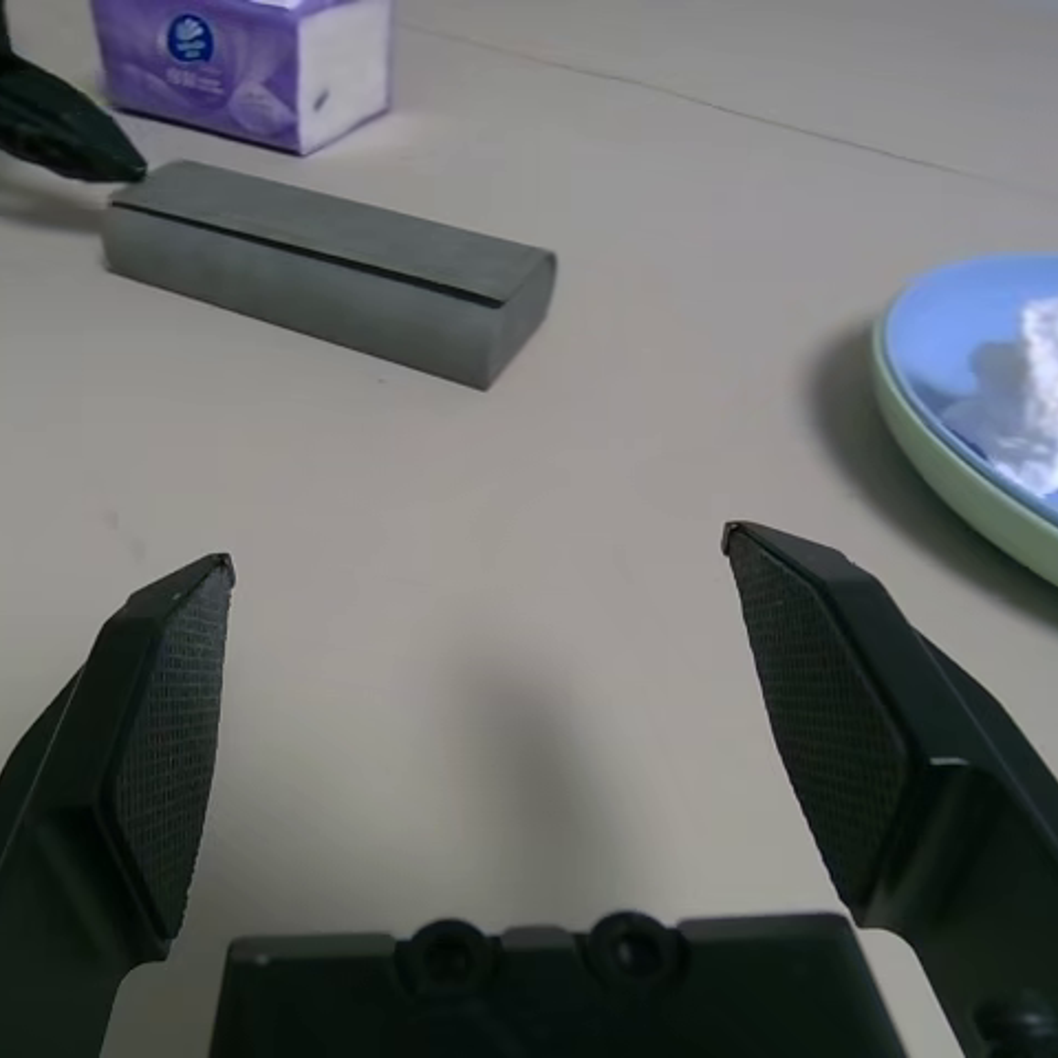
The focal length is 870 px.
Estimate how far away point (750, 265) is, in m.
0.402
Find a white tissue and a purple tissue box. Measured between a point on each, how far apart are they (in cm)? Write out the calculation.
White tissue: at (1050, 413), depth ≈ 24.6 cm
Purple tissue box: at (285, 76), depth ≈ 40.4 cm
Difference in the image plane ≈ 30.3 cm
Depth difference = 40.4 - 24.6 = 15.8 cm
Total distance = √(difference in the image plane² + depth difference²) = √(30.3² + 15.8²) = 34.2 cm
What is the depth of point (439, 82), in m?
0.547
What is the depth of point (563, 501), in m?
0.268
